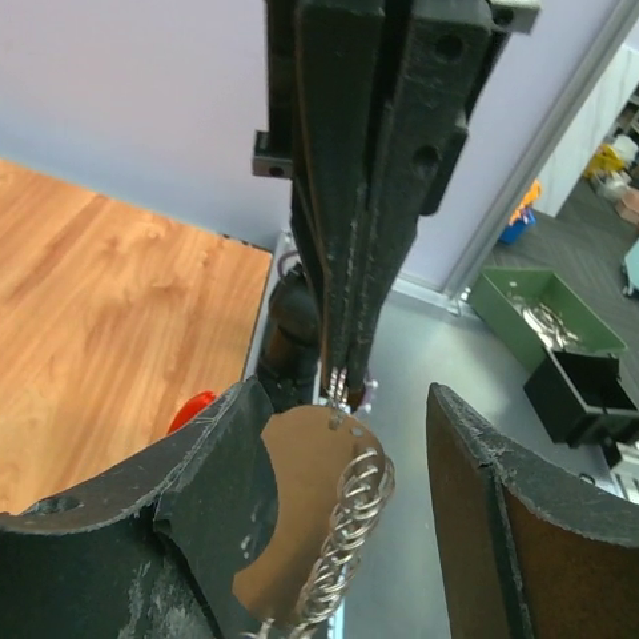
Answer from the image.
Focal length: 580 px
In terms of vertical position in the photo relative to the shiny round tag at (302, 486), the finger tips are further up.
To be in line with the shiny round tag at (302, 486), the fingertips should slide 0.5 in left.
